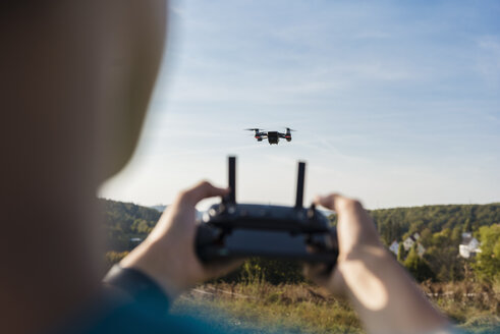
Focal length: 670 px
depth reading for the flying drone near x=271, y=135: 485 cm
the black remote controller near x=266, y=229 - width: 14 cm
